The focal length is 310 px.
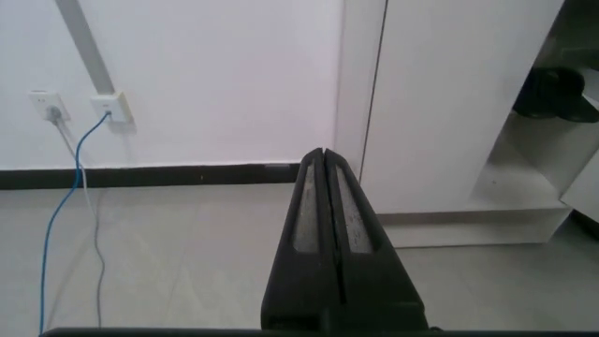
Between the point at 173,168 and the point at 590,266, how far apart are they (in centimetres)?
90.7

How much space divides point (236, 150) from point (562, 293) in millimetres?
709

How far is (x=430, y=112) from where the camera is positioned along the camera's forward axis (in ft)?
1.38

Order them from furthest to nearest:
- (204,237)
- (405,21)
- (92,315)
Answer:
(204,237) → (92,315) → (405,21)

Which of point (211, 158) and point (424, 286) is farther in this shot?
point (211, 158)

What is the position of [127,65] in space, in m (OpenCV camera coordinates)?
(-0.322, -0.204, 0.580)

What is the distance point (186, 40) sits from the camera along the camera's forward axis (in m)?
0.56

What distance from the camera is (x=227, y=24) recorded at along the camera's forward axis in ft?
1.79

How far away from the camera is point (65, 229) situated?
66.3 centimetres

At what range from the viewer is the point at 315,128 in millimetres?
682

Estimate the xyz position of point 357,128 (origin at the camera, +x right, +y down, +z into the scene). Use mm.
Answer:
(88, -62, 435)

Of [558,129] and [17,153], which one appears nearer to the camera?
[558,129]

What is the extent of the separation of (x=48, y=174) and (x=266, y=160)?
51.6 centimetres

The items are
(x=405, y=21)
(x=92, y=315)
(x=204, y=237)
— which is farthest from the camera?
(x=204, y=237)

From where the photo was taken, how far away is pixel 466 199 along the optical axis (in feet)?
1.76

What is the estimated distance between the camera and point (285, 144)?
705 mm

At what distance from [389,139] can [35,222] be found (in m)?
0.78

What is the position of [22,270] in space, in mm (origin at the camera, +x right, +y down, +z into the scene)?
(-536, 192, 595)

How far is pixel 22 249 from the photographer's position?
62.8 cm

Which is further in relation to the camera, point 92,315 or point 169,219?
point 169,219

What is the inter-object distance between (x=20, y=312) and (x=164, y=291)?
248 millimetres

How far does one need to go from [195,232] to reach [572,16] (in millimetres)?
819

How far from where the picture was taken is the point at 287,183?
759 mm
